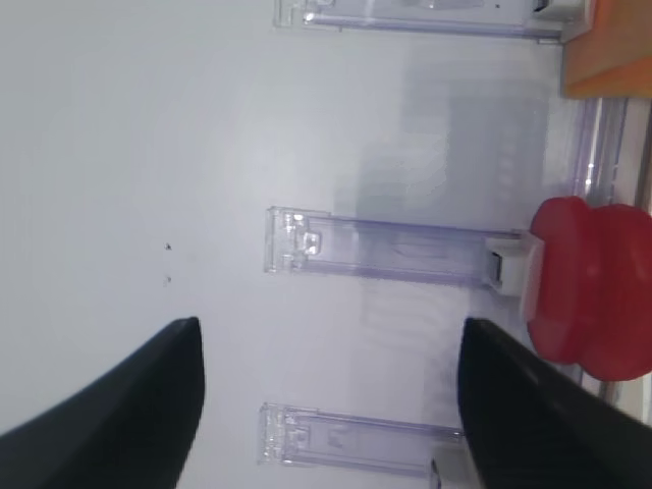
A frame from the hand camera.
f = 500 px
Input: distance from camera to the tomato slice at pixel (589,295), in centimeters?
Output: 21.0 cm.
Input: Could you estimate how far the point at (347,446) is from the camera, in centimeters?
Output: 32.2 cm.
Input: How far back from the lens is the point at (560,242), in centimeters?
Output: 22.7 cm.
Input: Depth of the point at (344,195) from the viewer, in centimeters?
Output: 29.5 cm.
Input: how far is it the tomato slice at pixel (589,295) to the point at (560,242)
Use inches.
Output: 1.1 in.
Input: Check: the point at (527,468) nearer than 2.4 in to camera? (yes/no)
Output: No.
